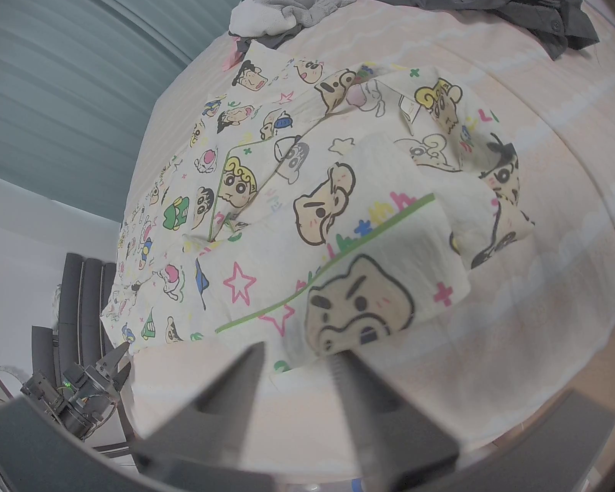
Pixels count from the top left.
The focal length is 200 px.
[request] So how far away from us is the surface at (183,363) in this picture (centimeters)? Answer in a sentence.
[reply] The depth of the surface at (183,363) is 16 centimeters.
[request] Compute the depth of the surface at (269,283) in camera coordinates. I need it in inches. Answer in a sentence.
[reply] The depth of the surface at (269,283) is 5 inches.
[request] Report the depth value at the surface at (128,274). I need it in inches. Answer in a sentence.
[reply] In this image, the depth of the surface at (128,274) is roughly 12 inches.
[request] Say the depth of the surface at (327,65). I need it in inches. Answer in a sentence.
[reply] Along the camera's viewing axis, the surface at (327,65) is 7 inches out.
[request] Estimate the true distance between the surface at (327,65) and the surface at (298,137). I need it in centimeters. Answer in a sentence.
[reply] distance from the surface at (327,65) to the surface at (298,137) is roughly 11 centimeters
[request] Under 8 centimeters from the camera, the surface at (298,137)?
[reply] No.
